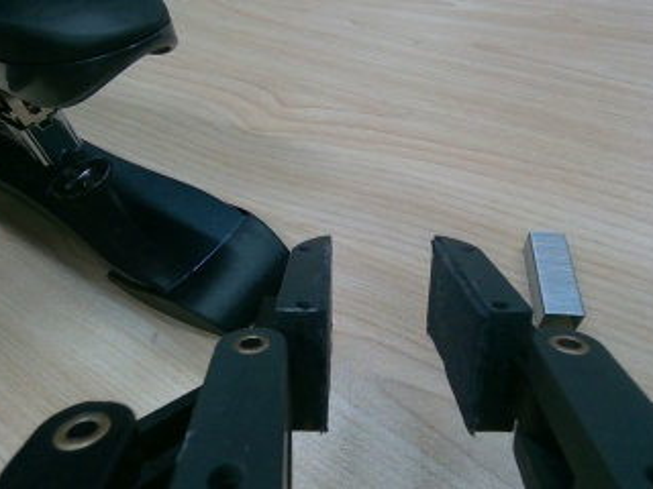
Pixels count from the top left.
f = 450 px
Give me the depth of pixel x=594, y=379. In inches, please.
2.3 in.
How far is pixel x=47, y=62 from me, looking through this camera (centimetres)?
9.9 cm.
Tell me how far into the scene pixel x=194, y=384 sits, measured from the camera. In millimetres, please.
148 mm.
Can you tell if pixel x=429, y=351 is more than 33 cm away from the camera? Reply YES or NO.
NO.
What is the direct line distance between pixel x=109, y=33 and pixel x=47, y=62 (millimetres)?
17 mm.
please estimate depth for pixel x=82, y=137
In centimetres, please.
25.2 cm.
